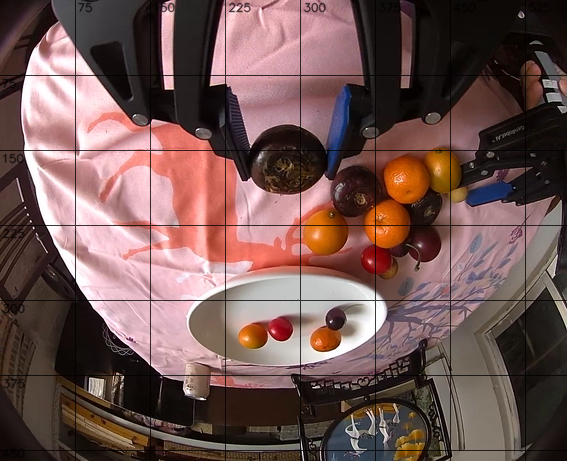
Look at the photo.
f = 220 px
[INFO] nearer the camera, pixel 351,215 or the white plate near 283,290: pixel 351,215
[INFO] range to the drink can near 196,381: 38 centimetres
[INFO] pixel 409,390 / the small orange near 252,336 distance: 154 centimetres
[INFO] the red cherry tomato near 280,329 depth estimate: 25 centimetres
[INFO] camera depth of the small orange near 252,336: 26 centimetres
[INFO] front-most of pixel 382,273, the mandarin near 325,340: pixel 382,273
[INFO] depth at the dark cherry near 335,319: 25 centimetres
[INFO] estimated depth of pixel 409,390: 103 centimetres
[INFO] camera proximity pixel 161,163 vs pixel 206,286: pixel 161,163
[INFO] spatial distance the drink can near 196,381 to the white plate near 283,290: 38 centimetres
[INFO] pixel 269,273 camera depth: 18 centimetres
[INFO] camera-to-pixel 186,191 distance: 16 centimetres
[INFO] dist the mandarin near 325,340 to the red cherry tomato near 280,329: 7 centimetres
